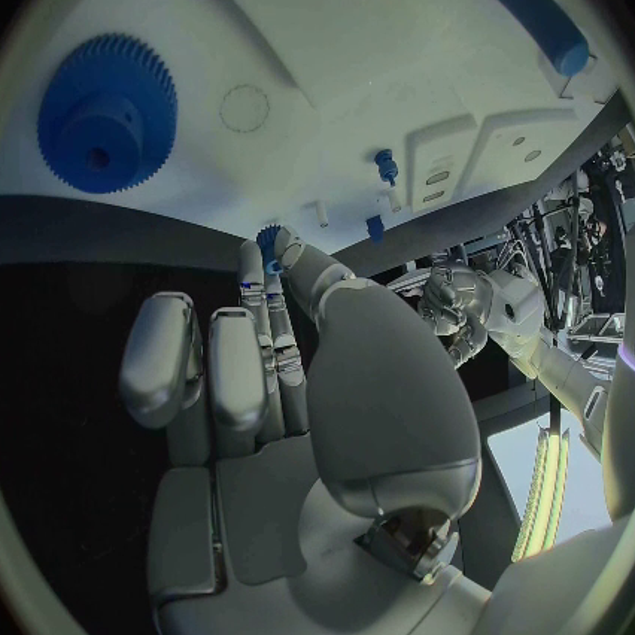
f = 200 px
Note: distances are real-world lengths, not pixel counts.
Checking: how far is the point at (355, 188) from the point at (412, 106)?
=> Approximately 8.1cm
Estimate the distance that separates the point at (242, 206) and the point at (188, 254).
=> Approximately 8.7cm
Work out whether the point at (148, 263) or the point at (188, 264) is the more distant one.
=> The point at (188, 264)
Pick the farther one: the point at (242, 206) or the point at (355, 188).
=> The point at (355, 188)
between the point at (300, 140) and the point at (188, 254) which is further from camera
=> The point at (188, 254)
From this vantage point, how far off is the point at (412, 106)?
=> Approximately 8.4cm
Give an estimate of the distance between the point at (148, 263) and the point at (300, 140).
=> Approximately 17.6cm
